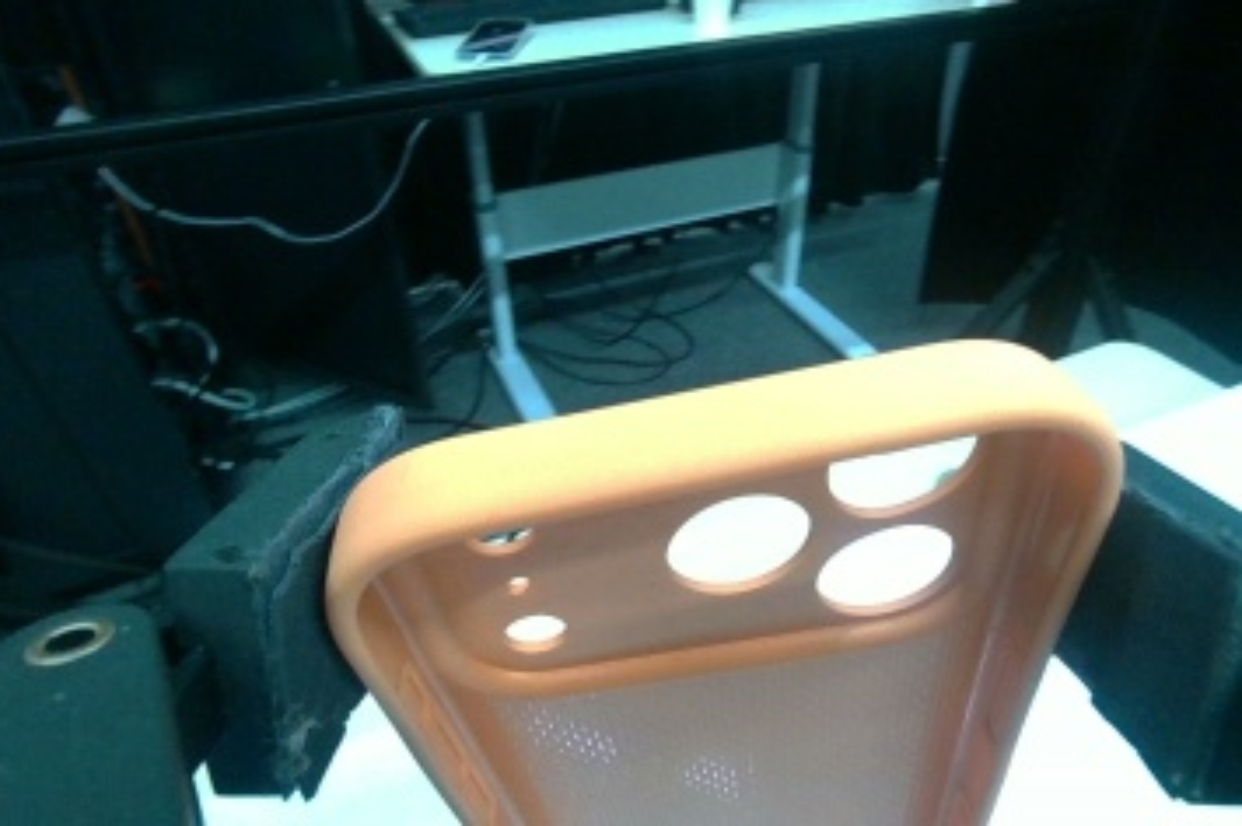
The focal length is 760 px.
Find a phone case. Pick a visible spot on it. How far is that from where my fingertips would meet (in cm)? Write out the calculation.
Where the fingertips would meet: pixel (701, 456), depth ≈ 11.4 cm
Phone case: pixel (736, 617), depth ≈ 8.5 cm
Ahead = object depth − fingertip depth = 8.5 − 11.4 = -2.9 cm
Right of the fingertips ≈ 0.2 cm
Down from the fingertips ≈ 1.6 cm
Distance = √(ahead² + right² + down²) = √((-2.9)² + 0.2² + 1.6²) = 3.3 cm
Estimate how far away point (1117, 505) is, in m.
0.07
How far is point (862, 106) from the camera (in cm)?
217.1
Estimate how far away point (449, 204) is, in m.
1.79
